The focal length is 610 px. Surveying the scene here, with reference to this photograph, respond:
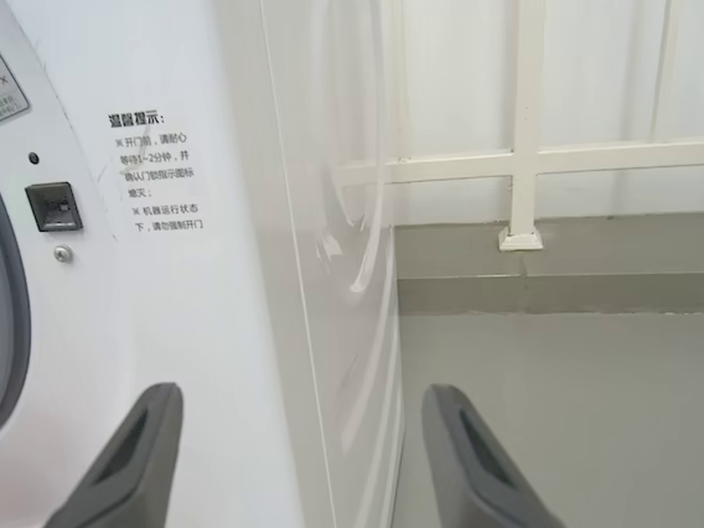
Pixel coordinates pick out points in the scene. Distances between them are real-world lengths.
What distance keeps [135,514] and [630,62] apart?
1.240m

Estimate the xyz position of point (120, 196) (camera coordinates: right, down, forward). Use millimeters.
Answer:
(-93, -27, 241)

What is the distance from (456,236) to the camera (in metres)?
1.318

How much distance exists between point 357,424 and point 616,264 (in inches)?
32.31

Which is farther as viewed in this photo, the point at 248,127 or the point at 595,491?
the point at 595,491

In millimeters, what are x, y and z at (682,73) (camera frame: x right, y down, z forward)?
(552, -315, 1137)

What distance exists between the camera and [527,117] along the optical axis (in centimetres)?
114.7

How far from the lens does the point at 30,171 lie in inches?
10.48

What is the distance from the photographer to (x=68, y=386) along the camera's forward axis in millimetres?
313

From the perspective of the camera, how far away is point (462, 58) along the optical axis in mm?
1173

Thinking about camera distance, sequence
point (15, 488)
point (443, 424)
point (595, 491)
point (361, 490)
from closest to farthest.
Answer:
point (443, 424)
point (15, 488)
point (361, 490)
point (595, 491)

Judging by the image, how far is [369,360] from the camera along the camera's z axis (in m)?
0.515

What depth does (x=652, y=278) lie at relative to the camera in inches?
42.30

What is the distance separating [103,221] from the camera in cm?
26.9

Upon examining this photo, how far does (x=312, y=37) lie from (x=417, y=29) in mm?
896

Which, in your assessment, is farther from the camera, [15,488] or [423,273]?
[423,273]

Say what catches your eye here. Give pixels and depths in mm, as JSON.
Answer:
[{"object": "white railing", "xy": [532, 156], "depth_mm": 1175}]

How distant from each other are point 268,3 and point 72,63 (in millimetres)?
83
